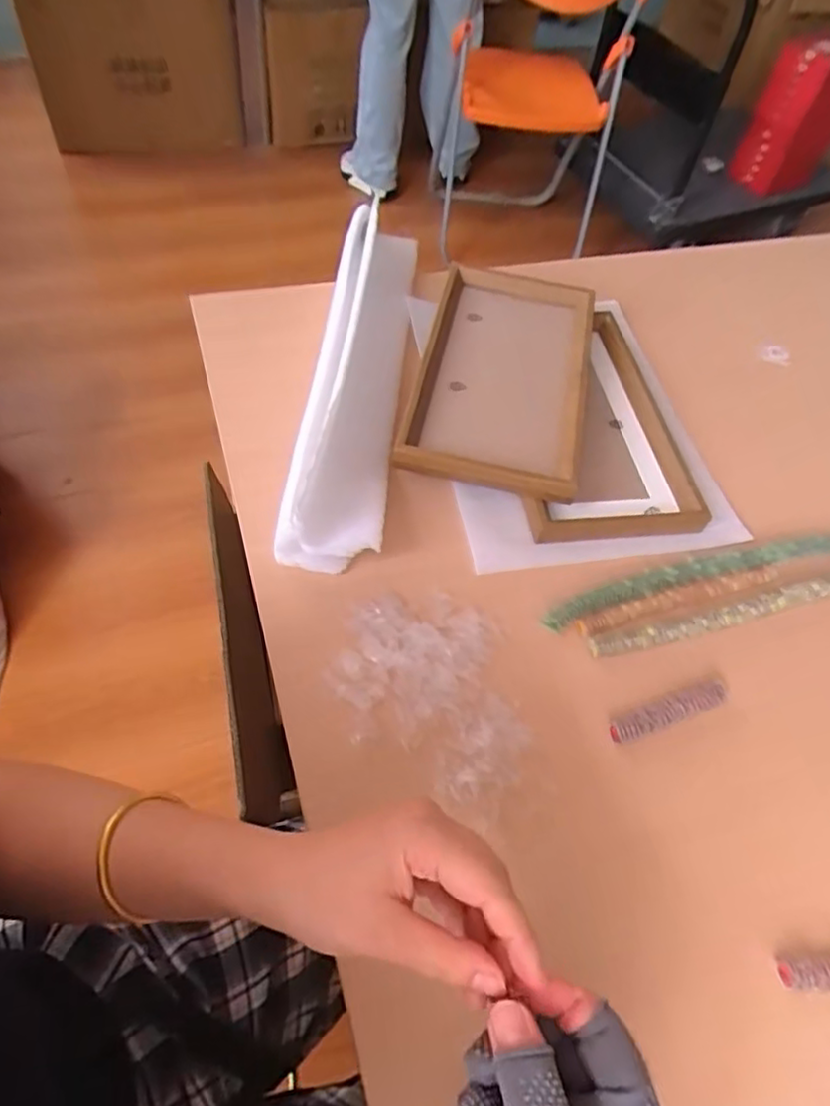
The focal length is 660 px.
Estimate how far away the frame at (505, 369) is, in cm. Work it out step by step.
Edge pixels: (524, 276), (481, 486)
True span ≈ 19.4 cm
Apparent span = √((524 - 481)² + (486 - 276)²) = 214 px
Depth = focal length × true span / apparent span = 660 × 19.4 / 214 = 59.8 cm
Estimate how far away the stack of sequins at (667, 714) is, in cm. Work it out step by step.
Edge pixels: (609, 734), (725, 686)
True span ≈ 8.7 cm
Apparent span = √((725 - 609)² + (734 - 686)²) = 126 px
Depth = focal length × true span / apparent span = 660 × 8.7 / 126 = 45.6 cm
